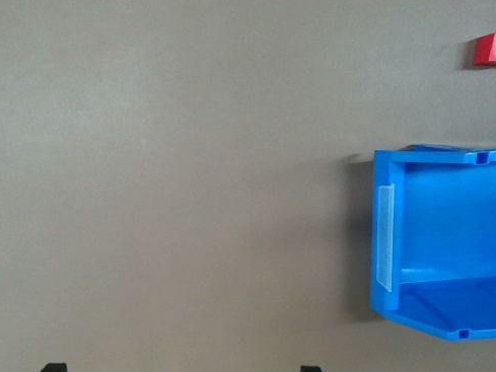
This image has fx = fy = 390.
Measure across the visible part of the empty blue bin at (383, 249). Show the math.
Physical size ≈ 24.4 cm
Opposite edges: (450, 147), (450, 339)
Size in pixels = 339 - 147 = 192 px
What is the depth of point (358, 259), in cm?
61.9
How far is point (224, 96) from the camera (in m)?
0.56
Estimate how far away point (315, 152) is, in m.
0.58
